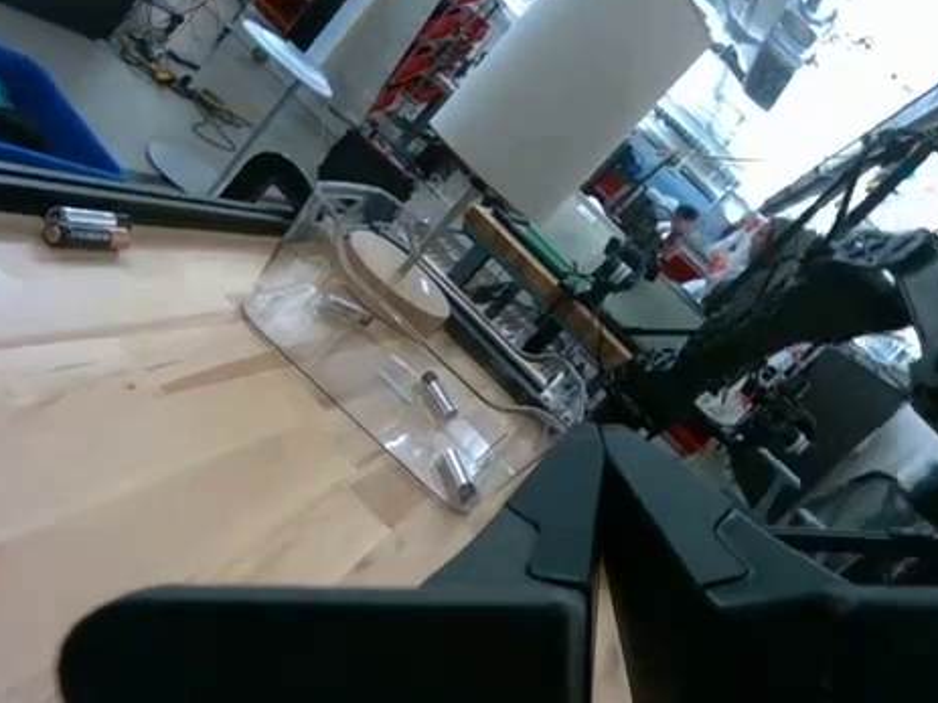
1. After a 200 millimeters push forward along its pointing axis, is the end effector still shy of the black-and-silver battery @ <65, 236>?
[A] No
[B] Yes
B
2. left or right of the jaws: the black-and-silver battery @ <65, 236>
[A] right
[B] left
B
